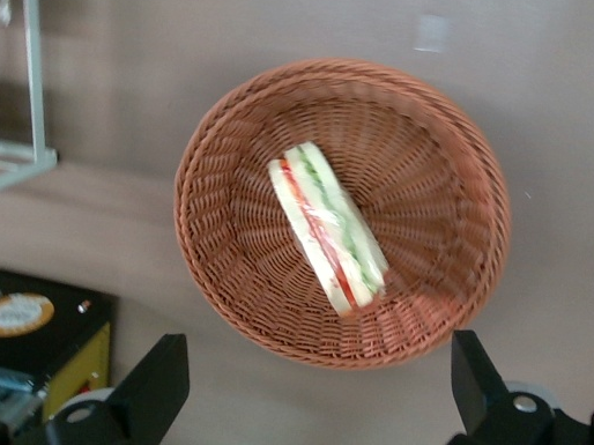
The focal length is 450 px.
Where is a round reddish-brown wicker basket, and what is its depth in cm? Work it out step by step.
Pixel: (417, 167)
Edges: (175, 213), (509, 213)
Size in pixels = 509 − 175 = 334 px
Real size ≈ 29.3 cm
Depth = focal length × real size ÷ size in pixels = 450 × 29.3 ÷ 334 = 39.5 cm
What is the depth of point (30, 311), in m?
0.454
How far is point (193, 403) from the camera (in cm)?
54.2
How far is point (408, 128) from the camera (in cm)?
40.7
